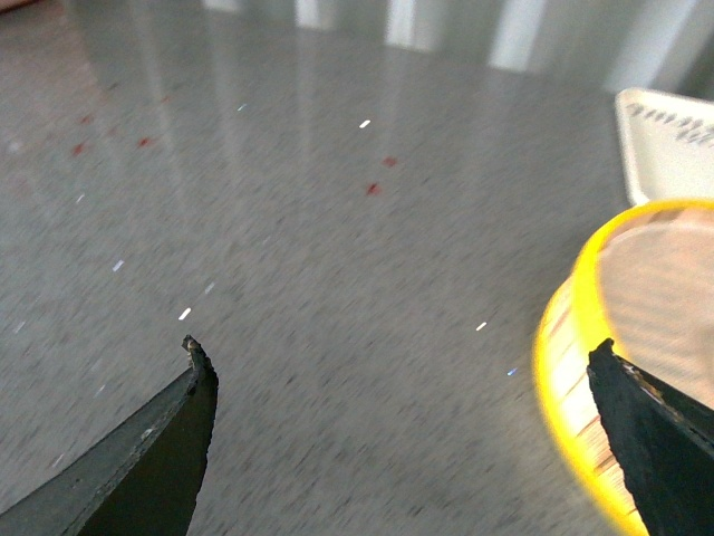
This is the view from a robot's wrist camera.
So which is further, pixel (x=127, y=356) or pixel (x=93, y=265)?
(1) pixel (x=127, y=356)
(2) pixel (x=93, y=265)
2
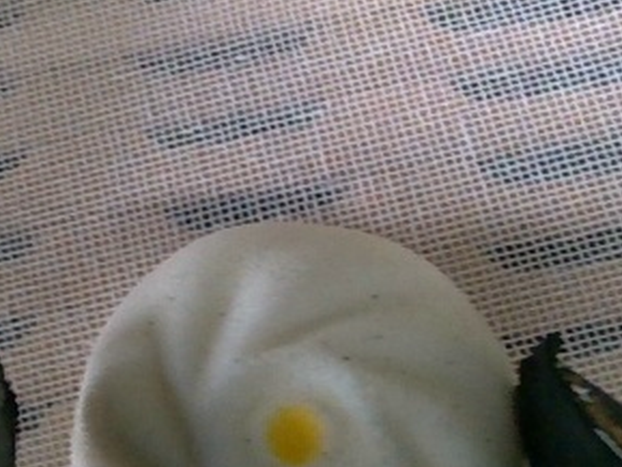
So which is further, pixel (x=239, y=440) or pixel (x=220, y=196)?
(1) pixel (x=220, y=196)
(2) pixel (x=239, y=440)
1
